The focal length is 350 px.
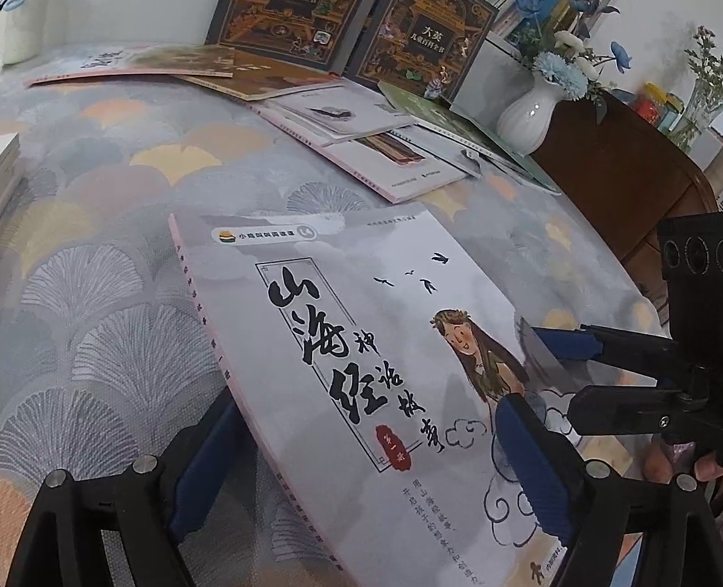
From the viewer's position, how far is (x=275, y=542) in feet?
0.281

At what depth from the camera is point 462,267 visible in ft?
0.699

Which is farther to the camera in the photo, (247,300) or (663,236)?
(663,236)

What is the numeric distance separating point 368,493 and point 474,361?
0.289ft

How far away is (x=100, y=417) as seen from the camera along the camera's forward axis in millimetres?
86

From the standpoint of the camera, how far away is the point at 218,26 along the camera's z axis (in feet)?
1.196

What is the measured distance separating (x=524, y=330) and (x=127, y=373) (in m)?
0.203

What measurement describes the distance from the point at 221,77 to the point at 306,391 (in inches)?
12.00

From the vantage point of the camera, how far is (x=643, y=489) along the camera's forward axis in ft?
0.171

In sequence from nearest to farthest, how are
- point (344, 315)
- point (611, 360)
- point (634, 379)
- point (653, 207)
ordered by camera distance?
point (344, 315), point (611, 360), point (634, 379), point (653, 207)

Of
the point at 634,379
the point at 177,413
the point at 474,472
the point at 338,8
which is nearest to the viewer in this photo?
the point at 177,413

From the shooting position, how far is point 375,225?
207 mm

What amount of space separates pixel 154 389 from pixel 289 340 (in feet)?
0.176

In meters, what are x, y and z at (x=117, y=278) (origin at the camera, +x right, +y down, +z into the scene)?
(-0.101, -0.007, 0.119)

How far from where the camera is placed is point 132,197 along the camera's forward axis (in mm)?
149

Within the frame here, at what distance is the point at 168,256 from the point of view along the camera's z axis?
0.451 feet

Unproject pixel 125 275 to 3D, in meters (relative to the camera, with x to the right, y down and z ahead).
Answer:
(-0.099, -0.008, 0.122)

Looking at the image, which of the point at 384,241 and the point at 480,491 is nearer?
the point at 480,491

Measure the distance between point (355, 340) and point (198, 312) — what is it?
2.50 inches

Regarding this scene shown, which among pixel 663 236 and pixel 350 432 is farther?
pixel 663 236

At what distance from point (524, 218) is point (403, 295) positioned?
238 mm

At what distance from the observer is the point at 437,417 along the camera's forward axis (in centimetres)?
13.4

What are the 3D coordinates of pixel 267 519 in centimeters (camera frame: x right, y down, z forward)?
(-3.0, 7.0, 9.0)
